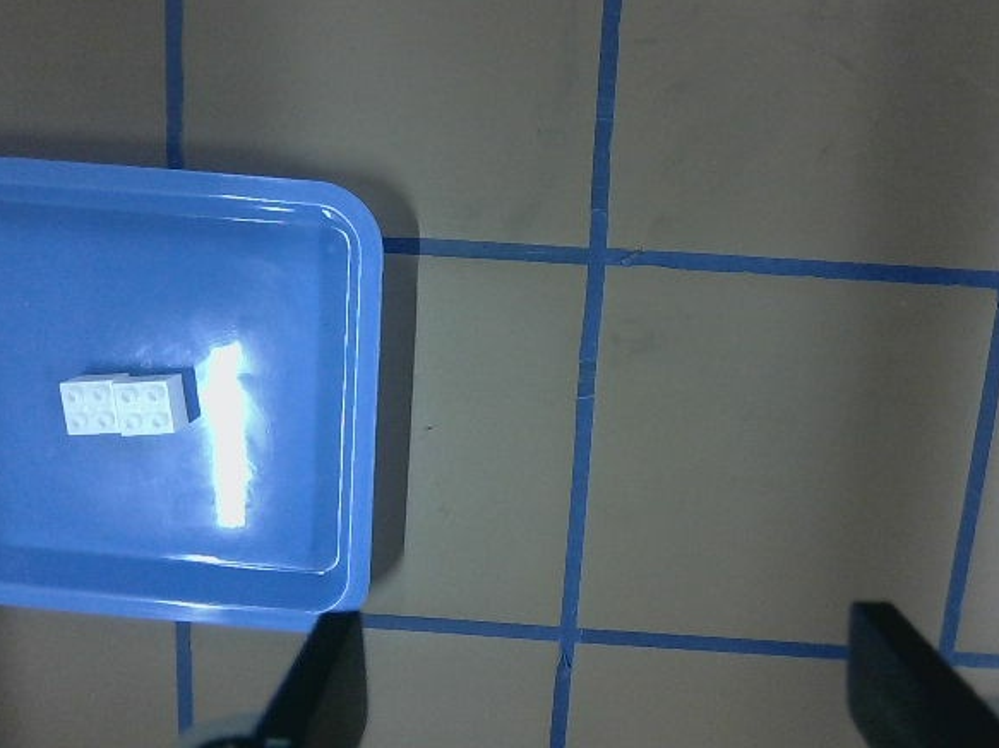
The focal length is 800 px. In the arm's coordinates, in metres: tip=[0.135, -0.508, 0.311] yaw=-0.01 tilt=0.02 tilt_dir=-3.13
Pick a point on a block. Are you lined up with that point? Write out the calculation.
Block: at (151, 406)
Spot straight below the gripper: (576, 375)
Offset right in the image ≈ -0.248 m
Offset up in the image ≈ -0.012 m
Image right, in the arm's axes = (cos(yaw), sin(yaw)) = (cos(-0.01), sin(-0.01)) = (1.000, -0.010)
Image up, in the arm's axes = (-sin(yaw), cos(yaw)) = (0.010, 1.000)
Move = offset right * image right + offset up * image up = -0.248 * (1.000, -0.010) + (-0.012) * (0.010, 1.000) = (-0.248, -0.010) m
New position = tip + move = (0.135, -0.508) + (-0.248, -0.010) = (-0.113, -0.518) m
Length of the move = sqrt((-0.248)^2 + (-0.010)^2) = 0.248 m
Lined up (within 0.02 m)? 0.248 >= 0.02, so no
